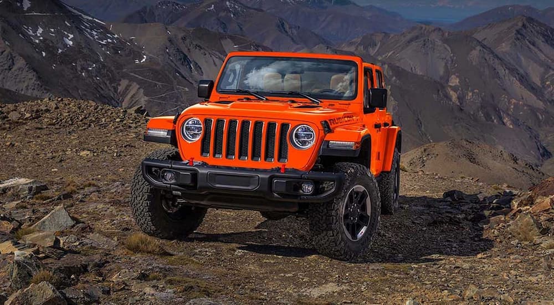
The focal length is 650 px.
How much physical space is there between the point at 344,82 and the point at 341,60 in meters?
0.49

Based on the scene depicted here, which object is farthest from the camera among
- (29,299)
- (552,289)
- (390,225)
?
(390,225)

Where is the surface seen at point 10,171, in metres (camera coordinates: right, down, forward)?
(-6.51, 0.47, 15.80)

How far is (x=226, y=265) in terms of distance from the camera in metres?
7.57

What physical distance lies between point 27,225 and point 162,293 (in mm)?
4021

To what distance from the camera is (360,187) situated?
305 inches

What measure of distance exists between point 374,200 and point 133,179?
10.2 ft

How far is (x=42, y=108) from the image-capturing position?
75.6 feet

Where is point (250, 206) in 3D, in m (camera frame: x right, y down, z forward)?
(-0.31, 0.62, 7.52)

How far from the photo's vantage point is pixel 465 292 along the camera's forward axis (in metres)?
6.41

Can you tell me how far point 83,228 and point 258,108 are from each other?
10.1 feet

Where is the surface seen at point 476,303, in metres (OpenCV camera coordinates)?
(1.89, 1.43, 6.14)

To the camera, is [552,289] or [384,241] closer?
[552,289]

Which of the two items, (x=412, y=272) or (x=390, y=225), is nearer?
(x=412, y=272)

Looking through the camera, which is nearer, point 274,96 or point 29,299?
point 29,299

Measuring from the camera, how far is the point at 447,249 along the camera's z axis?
9062 mm

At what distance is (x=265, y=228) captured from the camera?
9906mm

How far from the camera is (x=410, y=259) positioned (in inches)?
327

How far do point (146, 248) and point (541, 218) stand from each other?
6598mm

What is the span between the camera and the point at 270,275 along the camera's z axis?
7.17m

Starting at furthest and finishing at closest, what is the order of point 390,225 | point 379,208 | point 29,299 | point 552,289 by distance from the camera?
1. point 390,225
2. point 379,208
3. point 552,289
4. point 29,299

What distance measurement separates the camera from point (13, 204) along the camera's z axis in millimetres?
11102

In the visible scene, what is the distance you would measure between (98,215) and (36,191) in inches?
110
